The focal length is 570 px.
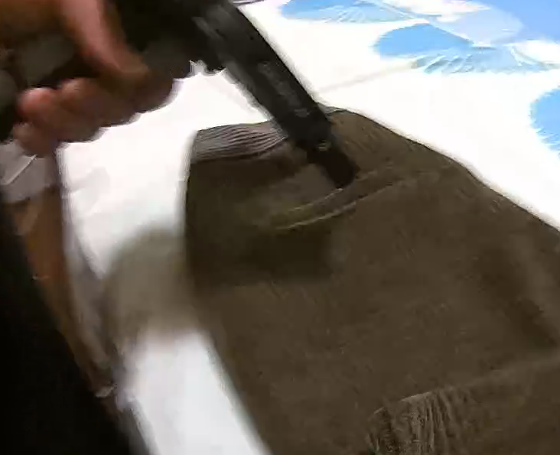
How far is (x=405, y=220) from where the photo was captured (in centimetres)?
34.6

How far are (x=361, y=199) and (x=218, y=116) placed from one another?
273 millimetres

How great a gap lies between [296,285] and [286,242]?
0.111 ft

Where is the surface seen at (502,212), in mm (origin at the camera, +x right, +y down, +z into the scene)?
(136, -12, 336)

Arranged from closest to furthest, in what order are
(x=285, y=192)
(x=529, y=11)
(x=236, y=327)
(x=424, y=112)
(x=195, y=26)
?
(x=195, y=26) < (x=236, y=327) < (x=285, y=192) < (x=424, y=112) < (x=529, y=11)

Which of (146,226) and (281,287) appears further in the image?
(146,226)

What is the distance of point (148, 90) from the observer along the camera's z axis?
0.946 feet

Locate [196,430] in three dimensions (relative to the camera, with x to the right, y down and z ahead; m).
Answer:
(-0.045, 0.100, 0.275)

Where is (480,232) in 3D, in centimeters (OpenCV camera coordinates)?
(11.8, 0.1, 32.5)

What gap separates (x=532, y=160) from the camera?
0.45 metres

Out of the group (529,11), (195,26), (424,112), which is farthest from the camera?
(529,11)

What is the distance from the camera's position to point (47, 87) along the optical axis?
0.28 meters

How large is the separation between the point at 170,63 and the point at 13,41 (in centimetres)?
8.6

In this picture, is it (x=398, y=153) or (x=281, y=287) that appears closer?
(x=281, y=287)

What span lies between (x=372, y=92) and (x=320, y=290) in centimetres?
32.9

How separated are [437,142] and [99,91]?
310mm

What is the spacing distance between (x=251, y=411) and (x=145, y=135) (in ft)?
1.27

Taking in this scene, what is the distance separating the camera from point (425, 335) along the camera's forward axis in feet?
0.92

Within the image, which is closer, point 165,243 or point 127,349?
point 127,349

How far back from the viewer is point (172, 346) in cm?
32.8

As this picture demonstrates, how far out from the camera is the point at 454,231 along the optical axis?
33.1 centimetres

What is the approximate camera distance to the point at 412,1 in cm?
93.1

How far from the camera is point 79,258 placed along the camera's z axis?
428 millimetres
